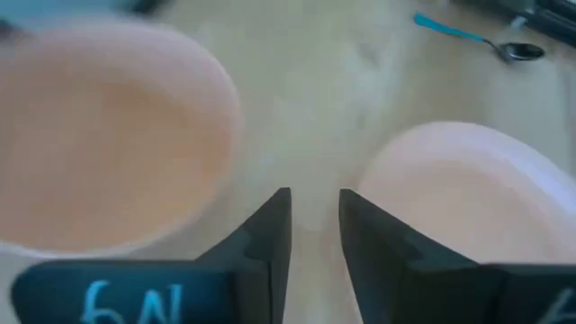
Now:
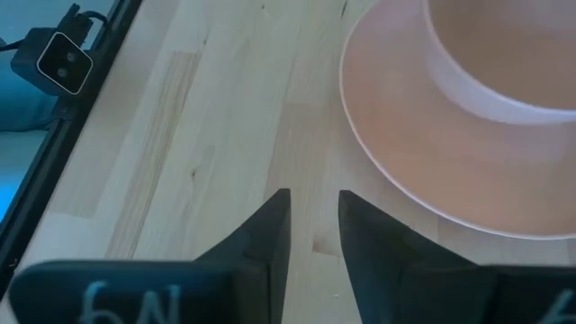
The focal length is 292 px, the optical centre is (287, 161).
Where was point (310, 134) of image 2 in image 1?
[295, 265]
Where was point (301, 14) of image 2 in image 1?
[313, 112]
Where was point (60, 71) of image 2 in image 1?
out of view
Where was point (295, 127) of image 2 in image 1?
hidden
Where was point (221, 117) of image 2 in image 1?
[195, 216]
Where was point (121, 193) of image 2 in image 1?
hidden
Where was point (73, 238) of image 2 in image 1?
out of view
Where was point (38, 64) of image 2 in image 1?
out of view
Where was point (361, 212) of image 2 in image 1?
on the gripper
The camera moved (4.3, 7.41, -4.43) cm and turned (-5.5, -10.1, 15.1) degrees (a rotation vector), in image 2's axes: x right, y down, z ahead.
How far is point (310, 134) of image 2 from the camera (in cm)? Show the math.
Same point in image 1: (295, 265)
Lens distortion: small
Without the rotation = (295, 265) rotated by (5.5, 10.1, -15.1) degrees = (369, 225)
Parallax in y = 225 - 134 = 91 px
Pixels from centre = 225 - 161 = 64 px
Depth = (focal length * move down - pixels from centre * move ahead) / parallax = (292 * 7.41 - 64 * (-4.43)) / 91 = (2163.72 - (-283.52)) / 91 = 2447.24 / 91 = 26.9 cm
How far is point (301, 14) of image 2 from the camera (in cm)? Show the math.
Same point in image 1: (313, 112)
Lens distortion: small
Without the rotation = (313, 112) rotated by (5.5, 10.1, -15.1) degrees = (348, 69)
Parallax in y = 69 - 14 = 55 px
Pixels from centre = 69 - 161 = -92 px
Depth = (focal length * move down - pixels from centre * move ahead) / parallax = (292 * 7.41 - (-92) * (-4.43)) / 55 = (2163.72 - 407.56) / 55 = 1756.16 / 55 = 31.9 cm
